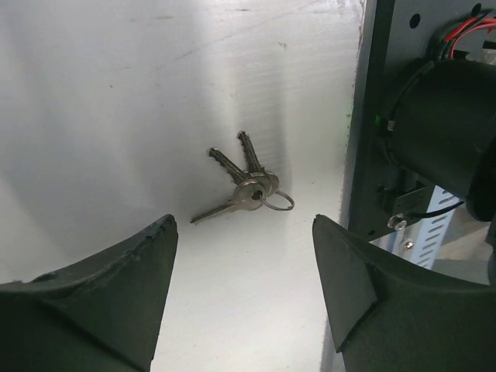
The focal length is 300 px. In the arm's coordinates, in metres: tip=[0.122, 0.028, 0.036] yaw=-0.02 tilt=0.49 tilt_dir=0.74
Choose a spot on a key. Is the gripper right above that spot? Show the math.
Key: at (242, 199)
Spot straight below the gripper: (234, 203)
Offset right in the picture ≈ 0.004 m
Offset up in the picture ≈ 0.001 m
Picture right, in the arm's axes = (cos(yaw), sin(yaw)) = (cos(-0.02), sin(-0.02)) = (1.000, -0.020)
Picture up, in the arm's axes = (-sin(yaw), cos(yaw)) = (0.020, 1.000)
Move = offset right · picture right + offset up · picture up = 0.004 · (1.000, -0.020) + 0.001 · (0.020, 1.000) = (0.004, 0.001) m
Goal = tip + move = (0.122, 0.028) + (0.004, 0.001) = (0.126, 0.029) m
Length of the move = √(0.004² + 0.001²) = 0.004 m
Lined up (within 0.02 m)? 0.004 < 0.02, so yes
